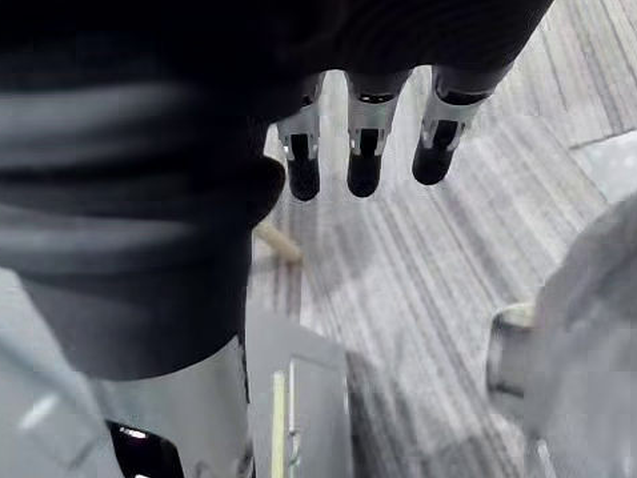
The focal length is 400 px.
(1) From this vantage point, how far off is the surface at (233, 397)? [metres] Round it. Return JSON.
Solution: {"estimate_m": 0.08}
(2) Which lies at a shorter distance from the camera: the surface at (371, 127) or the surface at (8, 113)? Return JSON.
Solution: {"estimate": "surface at (8, 113)"}
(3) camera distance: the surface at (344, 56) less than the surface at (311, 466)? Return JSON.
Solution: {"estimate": true}
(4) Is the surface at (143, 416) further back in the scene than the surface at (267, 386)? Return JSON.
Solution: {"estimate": false}
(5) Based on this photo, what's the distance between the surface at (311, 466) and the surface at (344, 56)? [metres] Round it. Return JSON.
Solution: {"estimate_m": 0.32}
